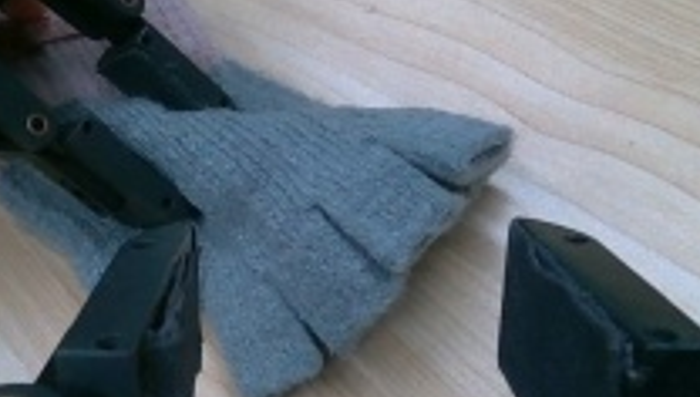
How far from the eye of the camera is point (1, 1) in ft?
0.640

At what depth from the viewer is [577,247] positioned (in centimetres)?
9.4

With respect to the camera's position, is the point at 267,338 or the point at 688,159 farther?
the point at 688,159

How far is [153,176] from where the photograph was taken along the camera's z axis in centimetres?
18.2

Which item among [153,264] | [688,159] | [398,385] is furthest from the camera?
[688,159]

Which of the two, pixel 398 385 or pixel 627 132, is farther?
pixel 627 132

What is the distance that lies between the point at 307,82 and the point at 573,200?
0.087m

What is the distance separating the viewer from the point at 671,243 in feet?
0.611

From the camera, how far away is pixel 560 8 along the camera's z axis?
0.230m

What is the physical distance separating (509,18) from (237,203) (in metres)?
0.106

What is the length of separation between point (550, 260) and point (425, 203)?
90mm

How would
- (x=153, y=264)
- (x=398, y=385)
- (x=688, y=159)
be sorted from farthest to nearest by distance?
(x=688, y=159) > (x=398, y=385) > (x=153, y=264)

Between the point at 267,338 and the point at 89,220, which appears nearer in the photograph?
the point at 267,338

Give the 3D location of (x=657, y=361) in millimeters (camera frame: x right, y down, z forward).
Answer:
(29, 15, 71)

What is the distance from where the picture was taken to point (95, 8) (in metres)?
0.185

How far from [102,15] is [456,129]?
0.313ft

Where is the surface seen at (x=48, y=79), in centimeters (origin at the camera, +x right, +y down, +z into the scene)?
(-8.7, -3.4, 20.5)

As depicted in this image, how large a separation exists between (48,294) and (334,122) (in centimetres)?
9.5

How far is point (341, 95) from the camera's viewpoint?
225 millimetres

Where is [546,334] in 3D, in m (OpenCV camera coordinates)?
(0.024, 0.017, 0.090)

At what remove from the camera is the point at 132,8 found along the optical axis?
18.7cm

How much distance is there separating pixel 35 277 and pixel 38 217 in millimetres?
19

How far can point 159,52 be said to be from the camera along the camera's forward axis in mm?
193
